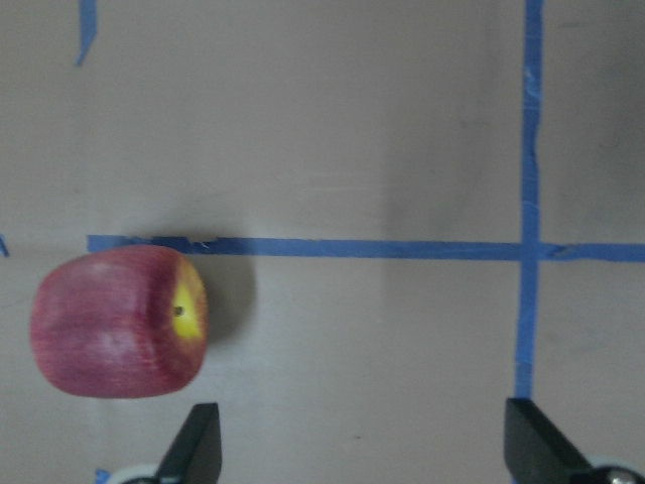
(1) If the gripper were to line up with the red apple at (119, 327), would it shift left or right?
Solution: Left
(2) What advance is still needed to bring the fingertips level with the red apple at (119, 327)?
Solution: 5.0 cm
